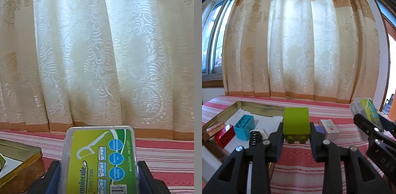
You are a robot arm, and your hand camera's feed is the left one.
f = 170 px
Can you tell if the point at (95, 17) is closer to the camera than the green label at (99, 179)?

no

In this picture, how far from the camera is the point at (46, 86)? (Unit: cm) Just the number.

51.2

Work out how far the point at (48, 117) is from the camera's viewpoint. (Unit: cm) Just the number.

54.5

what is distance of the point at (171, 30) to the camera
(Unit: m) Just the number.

0.429

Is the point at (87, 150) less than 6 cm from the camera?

no

